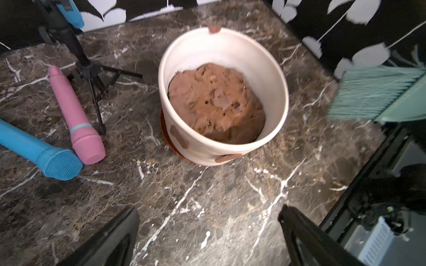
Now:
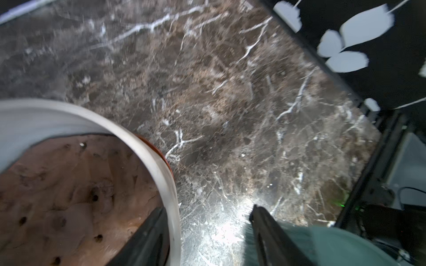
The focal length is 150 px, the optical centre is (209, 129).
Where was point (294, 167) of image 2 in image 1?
[315, 141]
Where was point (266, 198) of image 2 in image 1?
[294, 155]
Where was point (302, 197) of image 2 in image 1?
[321, 162]
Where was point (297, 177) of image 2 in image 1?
[318, 149]
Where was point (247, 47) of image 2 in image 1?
[283, 59]
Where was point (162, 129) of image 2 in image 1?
hidden
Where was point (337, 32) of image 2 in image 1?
[349, 60]
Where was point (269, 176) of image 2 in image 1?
[297, 142]
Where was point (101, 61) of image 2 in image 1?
hidden
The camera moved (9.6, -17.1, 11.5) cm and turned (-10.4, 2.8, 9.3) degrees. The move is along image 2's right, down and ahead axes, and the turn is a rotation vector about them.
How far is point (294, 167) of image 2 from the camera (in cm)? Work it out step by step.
Same point in image 1: (315, 141)
Lens distortion: small
Without the rotation = (315, 141) rotated by (10.4, -2.8, -9.3) degrees = (304, 97)
Disparity in y = 97 - 167 = -70 px
Pixels from centre = 97 - 129 = -32 px
Depth = (focal length * move down - pixels from centre * move ahead) / disparity = (150 * (-17.1) - (-32) * 11.5) / (-70) = (-2565 - (-368)) / (-70) = -2197 / (-70) = 31.4 cm
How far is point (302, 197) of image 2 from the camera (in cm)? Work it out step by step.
Same point in image 1: (321, 162)
Lens distortion: small
Without the rotation = (321, 162) rotated by (10.4, -2.8, -9.3) degrees = (310, 117)
Disparity in y = 117 - 197 = -80 px
Pixels from centre = 117 - 129 = -12 px
Depth = (focal length * move down - pixels from centre * move ahead) / disparity = (150 * (-17.1) - (-12) * 11.5) / (-80) = (-2565 - (-138)) / (-80) = -2427 / (-80) = 30.3 cm
